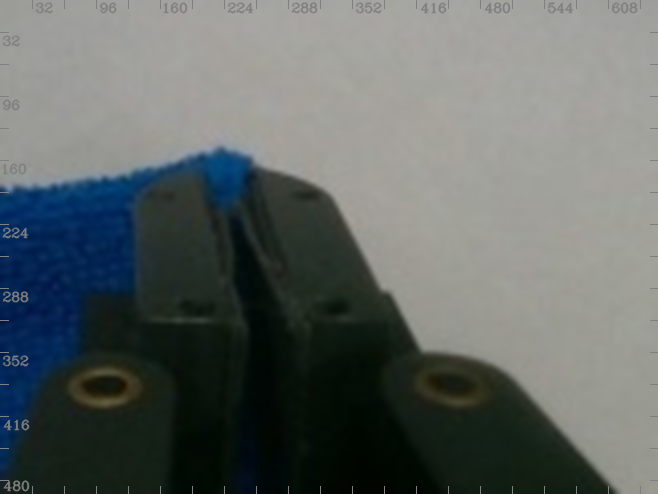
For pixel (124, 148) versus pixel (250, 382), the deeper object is pixel (124, 148).
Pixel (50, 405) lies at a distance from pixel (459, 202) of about 11.9 cm.
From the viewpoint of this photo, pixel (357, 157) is 17.3 cm away.
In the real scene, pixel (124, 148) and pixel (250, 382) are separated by 8.0 cm, point to point.
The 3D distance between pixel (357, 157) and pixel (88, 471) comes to 11.8 cm.
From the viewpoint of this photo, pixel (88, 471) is 6.2 cm away.
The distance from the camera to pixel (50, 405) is 6.8 cm.
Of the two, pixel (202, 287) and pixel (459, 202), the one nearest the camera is pixel (202, 287).
